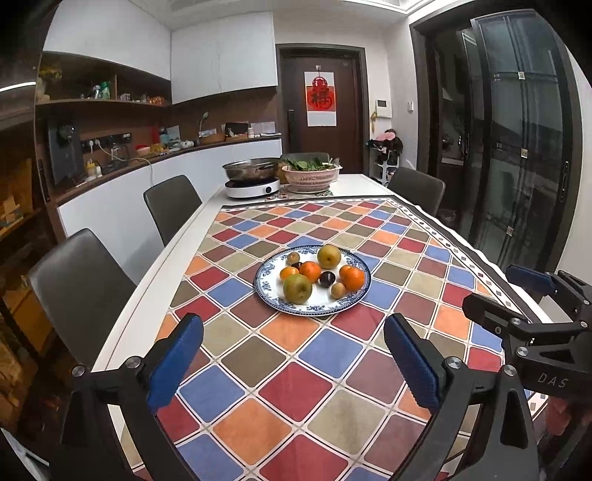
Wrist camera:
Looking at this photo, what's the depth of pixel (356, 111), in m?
2.175 m
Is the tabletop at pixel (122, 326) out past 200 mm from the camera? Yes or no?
yes
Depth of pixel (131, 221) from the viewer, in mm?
1019 mm
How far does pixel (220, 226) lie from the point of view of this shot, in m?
0.699 m
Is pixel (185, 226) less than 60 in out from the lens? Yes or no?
yes
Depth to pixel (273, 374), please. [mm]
263 mm
